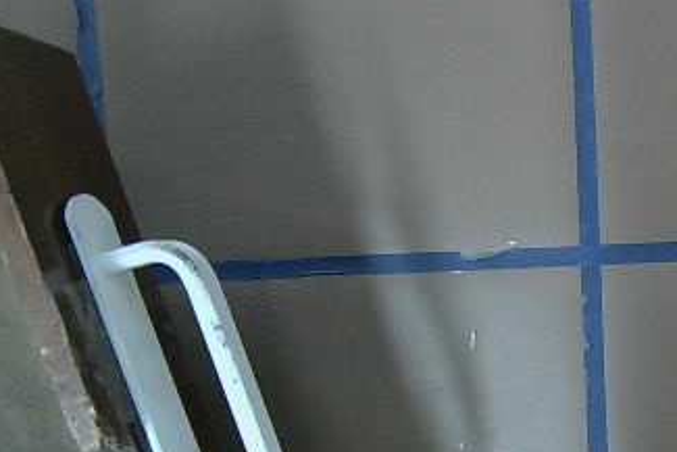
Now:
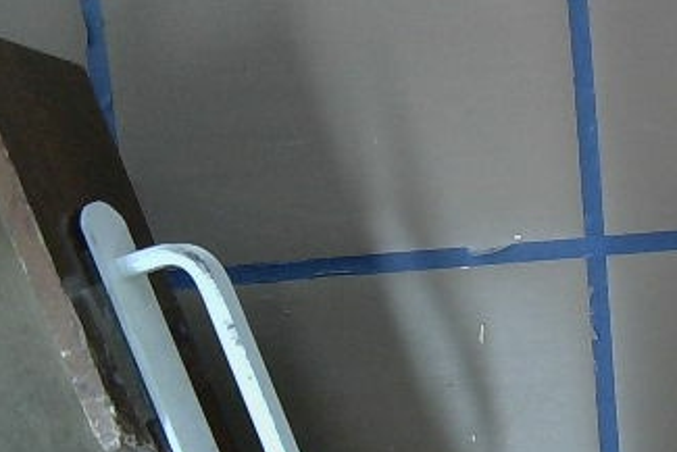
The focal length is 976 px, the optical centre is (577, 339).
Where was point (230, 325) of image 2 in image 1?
[216, 326]
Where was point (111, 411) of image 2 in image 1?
[91, 412]
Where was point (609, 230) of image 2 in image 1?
[604, 239]
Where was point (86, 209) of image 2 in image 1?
[71, 201]
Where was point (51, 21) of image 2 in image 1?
[41, 7]
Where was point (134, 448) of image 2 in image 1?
[114, 451]
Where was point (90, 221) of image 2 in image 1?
[75, 214]
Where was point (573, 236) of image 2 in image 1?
[568, 244]
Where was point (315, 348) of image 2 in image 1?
[302, 350]
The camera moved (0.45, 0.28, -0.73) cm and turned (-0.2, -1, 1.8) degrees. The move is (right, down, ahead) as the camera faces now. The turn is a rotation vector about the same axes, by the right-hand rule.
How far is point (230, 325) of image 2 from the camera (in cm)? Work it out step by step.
Same point in image 1: (216, 326)
Lens distortion: small
Corrected for the turn = (216, 326) rotated by (0.2, 1, -1.8) degrees = (235, 334)
Disparity in y = 334 − 325 = 9 px, too small to triangulate
Depth by eye ≈ 33.1 cm
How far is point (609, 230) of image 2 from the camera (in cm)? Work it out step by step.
Same point in image 1: (604, 239)
Lens distortion: small
Corrected for the turn = (604, 239) rotated by (0.2, 1, -1.8) degrees = (618, 234)
Disparity in x = 618 − 609 = 9 px, too small to triangulate
Depth by eye ≈ 47.6 cm
